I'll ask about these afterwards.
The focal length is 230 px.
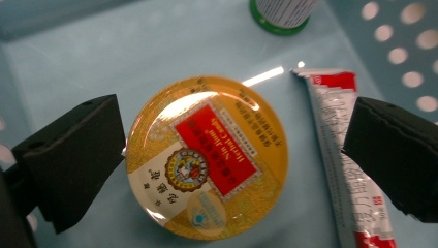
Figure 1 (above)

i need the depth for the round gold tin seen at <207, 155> 3.8 inches
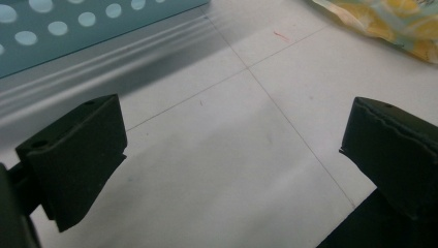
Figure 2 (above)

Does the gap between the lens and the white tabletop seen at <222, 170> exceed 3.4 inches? Yes
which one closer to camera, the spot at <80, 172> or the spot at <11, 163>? The spot at <80, 172>
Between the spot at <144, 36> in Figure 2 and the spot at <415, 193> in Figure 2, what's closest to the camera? The spot at <415, 193> in Figure 2
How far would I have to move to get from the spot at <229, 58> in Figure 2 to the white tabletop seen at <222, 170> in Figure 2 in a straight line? 3.1 inches
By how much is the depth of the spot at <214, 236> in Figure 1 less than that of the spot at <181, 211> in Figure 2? 1.0 inches
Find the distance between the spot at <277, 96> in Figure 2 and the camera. 5.9 inches
